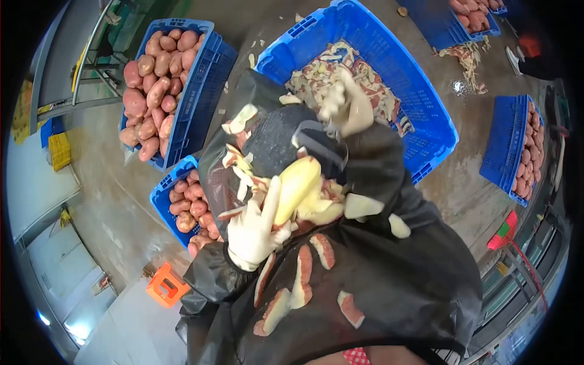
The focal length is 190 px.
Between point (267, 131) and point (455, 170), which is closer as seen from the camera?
point (267, 131)

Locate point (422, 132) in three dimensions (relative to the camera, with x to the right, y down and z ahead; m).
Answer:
(0.530, -0.193, 0.614)

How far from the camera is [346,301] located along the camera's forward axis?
0.17 m

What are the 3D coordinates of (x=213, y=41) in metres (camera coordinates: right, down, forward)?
(-0.268, -0.464, 0.456)

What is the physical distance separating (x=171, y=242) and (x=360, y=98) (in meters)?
1.61

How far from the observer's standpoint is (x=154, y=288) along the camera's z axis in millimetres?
1042

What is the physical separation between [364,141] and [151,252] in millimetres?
1956

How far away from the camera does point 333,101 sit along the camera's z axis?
0.27 metres

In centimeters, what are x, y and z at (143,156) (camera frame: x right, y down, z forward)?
(-57.3, -8.5, 53.7)

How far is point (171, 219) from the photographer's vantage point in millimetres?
699

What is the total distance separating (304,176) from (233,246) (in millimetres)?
162

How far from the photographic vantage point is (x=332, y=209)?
32.9 centimetres

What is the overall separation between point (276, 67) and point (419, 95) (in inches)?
18.76

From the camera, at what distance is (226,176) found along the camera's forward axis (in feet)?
1.33

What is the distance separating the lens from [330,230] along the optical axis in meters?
0.33

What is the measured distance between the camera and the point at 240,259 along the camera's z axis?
27.5cm

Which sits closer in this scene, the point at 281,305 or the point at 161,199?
the point at 281,305

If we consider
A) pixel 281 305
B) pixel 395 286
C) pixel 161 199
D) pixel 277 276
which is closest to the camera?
pixel 395 286

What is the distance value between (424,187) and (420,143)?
1.159ft

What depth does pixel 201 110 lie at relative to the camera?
66.4 centimetres

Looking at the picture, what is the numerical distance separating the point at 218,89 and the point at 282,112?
54.0cm

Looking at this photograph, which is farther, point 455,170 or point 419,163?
point 455,170

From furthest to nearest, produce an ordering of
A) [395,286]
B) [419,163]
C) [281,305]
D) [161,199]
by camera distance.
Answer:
[161,199], [419,163], [281,305], [395,286]
